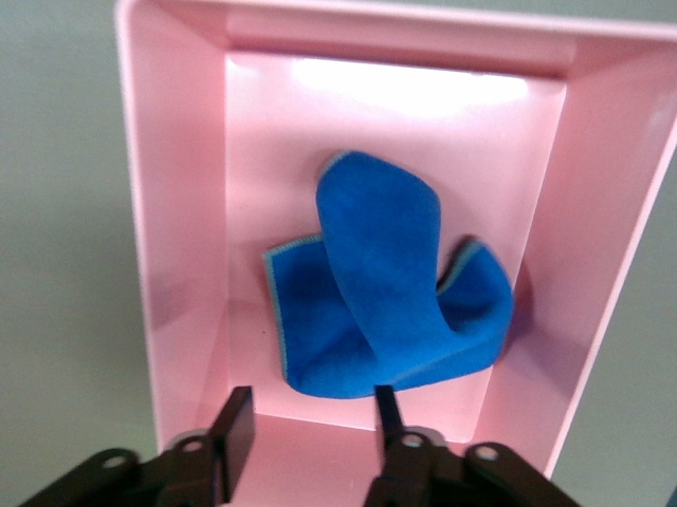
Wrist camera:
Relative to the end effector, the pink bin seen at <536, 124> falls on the right.
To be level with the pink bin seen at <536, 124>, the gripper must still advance 112mm.
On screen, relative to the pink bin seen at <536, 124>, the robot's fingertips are lower.
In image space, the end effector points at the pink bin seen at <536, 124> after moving up.
